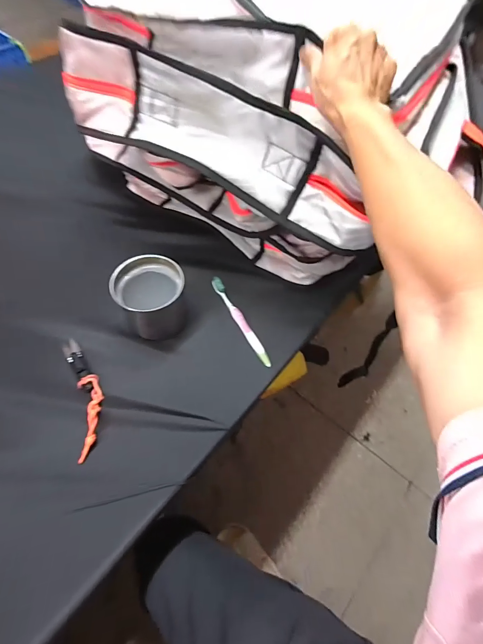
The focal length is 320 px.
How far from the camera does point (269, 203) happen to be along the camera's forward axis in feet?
1.37

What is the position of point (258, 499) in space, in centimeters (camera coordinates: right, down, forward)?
(5.8, 59.1, 108.0)

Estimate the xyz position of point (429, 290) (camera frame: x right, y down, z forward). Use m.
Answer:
(0.137, -0.023, 0.236)

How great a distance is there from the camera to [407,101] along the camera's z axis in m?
0.38

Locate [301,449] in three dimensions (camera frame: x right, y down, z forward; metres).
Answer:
(0.213, 0.450, 1.143)

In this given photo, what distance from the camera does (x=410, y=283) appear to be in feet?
0.82

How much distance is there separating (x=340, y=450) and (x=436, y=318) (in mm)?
1027

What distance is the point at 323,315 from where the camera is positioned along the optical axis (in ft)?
1.93

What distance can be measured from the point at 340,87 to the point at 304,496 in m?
1.12

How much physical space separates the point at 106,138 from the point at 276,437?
1019mm

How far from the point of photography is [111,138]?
462 mm

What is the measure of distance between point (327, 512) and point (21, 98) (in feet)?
4.48

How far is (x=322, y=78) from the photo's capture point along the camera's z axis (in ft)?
1.08

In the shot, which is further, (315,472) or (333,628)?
(315,472)

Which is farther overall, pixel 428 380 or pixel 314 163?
pixel 314 163

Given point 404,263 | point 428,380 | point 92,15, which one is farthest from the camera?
point 92,15

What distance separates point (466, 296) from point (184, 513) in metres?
1.05

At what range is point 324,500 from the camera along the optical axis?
3.430 feet

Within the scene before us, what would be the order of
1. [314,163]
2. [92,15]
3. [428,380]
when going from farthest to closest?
[92,15], [314,163], [428,380]

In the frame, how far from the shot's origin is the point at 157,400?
54.2 cm

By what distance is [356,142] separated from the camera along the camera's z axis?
0.992ft

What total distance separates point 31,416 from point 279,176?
73.1 centimetres

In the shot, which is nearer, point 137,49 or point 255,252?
point 137,49
